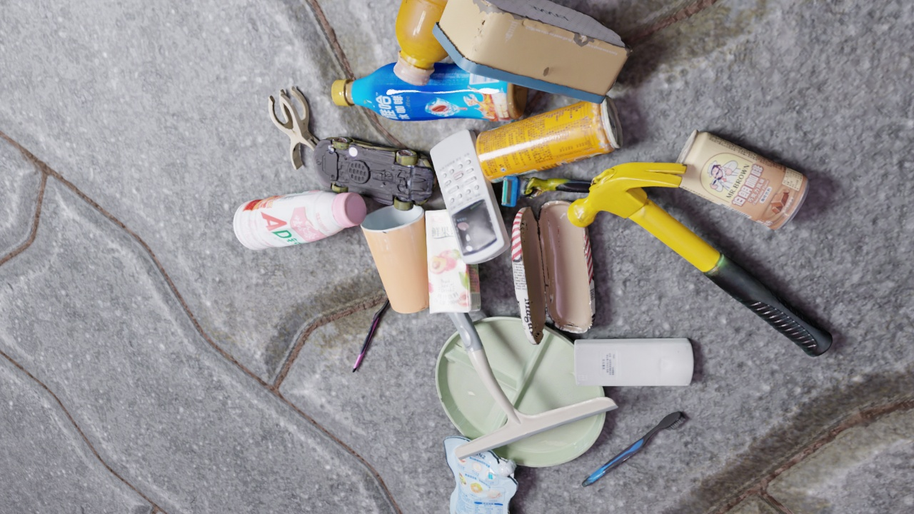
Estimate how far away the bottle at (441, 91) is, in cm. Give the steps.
Edge pixels: (331, 91), (527, 91)
Real span ≈ 21.4 cm
Span in pixels = 527 − 331 = 196 px
Focal length ≈ 660 px
Distance from the camera = focal length × real span / span in pixels = 660 × 21.4 / 196 = 72.1 cm
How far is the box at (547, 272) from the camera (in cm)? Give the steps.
Edge pixels: (551, 200), (569, 332)
Real span ≈ 15.0 cm
Span in pixels = √((569 − 551)² + (332 − 200)²) = 133 px
Distance from the camera = focal length × real span / span in pixels = 660 × 15.0 / 133 = 74.4 cm
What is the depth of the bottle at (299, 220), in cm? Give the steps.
Edge pixels: (233, 227), (366, 209)
Real span ≈ 17.0 cm
Span in pixels = √((366 − 233)² + (227 − 209)²) = 134 px
Distance from the camera = focal length × real span / span in pixels = 660 × 17.0 / 134 = 83.7 cm
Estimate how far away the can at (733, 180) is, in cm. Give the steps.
Edge pixels: (680, 151), (800, 206)
Real span ≈ 12.8 cm
Span in pixels = √((800 − 680)² + (206 − 151)²) = 132 px
Distance from the camera = focal length × real span / span in pixels = 660 × 12.8 / 132 = 64.0 cm
